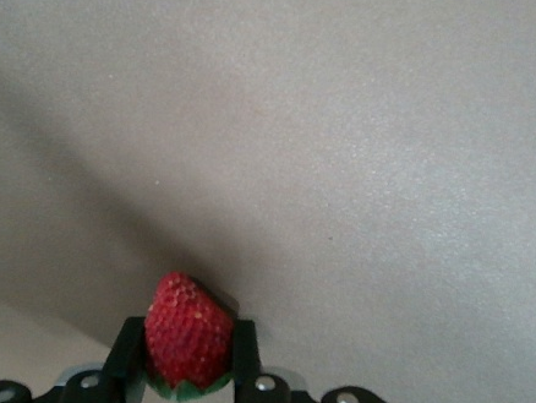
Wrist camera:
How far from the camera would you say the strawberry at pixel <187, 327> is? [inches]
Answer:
5.7 inches.
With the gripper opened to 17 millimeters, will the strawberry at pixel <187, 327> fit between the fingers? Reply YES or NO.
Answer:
NO.
